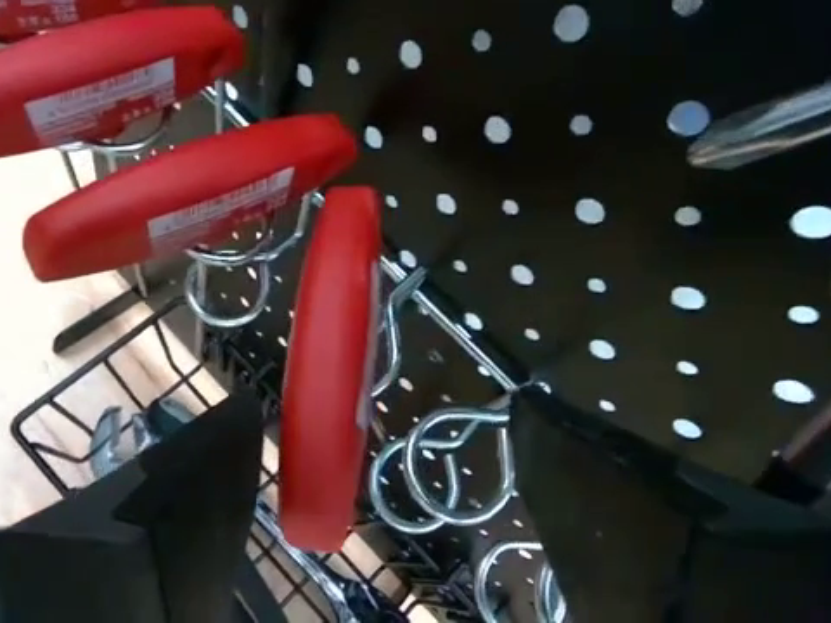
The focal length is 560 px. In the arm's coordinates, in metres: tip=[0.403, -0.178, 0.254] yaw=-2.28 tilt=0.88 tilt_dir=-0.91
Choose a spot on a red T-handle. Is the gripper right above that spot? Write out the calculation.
Red T-handle: pixel (326, 431)
Spot straight below the gripper: (253, 545)
Offset right in the image ≈ -0.014 m (measured parallel to the ground, though from here the point appears right of the landing spot)
Offset up in the image ≈ -0.008 m (measured parallel to the ground, though from here the point appears above the landing spot)
Image right, in the arm's axes = (cos(yaw), sin(yaw)) = (cos(-2.28), sin(-2.28)) = (-0.651, -0.759)
Image up, in the arm's axes = (-sin(yaw), cos(yaw)) = (0.759, -0.651)
Move = offset right × image right + offset up × image up = -0.014 × (-0.651, -0.759) + (-0.008) × (0.759, -0.651) = (0.003, 0.016) m
Target = tip + move = (0.403, -0.178) + (0.003, 0.016) = (0.406, -0.162) m
Distance to move = √(0.003² + 0.016²) = 0.016 m
Lined up (within 0.02 m)? 0.016 < 0.02, so yes
